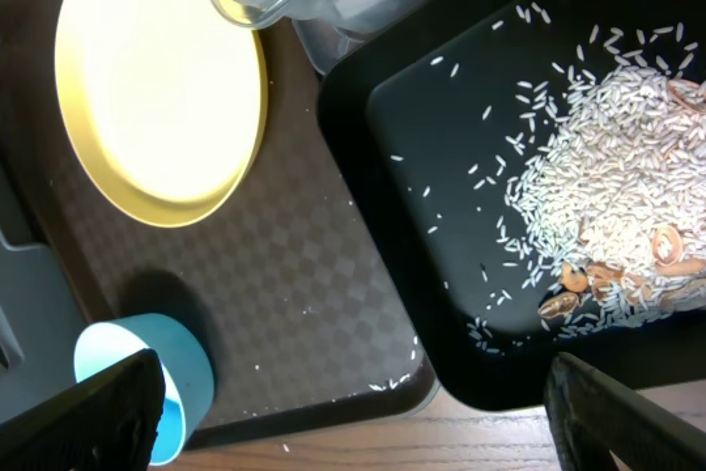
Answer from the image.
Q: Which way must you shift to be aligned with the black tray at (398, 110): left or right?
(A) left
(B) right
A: B
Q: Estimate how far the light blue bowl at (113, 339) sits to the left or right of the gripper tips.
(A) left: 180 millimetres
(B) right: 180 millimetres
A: A
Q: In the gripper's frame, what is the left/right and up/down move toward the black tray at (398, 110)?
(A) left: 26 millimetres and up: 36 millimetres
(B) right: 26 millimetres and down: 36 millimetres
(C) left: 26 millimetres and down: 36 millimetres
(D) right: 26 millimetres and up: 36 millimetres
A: D
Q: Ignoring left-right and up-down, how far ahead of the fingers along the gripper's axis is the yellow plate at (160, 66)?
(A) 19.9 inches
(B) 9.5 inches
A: B
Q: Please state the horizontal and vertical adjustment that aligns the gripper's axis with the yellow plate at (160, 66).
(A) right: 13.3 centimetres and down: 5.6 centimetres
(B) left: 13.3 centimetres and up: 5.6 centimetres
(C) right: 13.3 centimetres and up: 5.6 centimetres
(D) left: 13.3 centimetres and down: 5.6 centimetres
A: B
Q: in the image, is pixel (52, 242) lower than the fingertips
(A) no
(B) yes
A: A
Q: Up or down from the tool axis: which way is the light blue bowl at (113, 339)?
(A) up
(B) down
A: B
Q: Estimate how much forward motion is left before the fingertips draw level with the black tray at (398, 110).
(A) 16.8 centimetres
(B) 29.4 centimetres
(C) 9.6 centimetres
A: A
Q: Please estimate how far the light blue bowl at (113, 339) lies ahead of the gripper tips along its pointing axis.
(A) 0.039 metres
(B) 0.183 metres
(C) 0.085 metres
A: B
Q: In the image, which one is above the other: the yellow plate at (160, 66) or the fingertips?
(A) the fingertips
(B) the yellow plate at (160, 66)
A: B
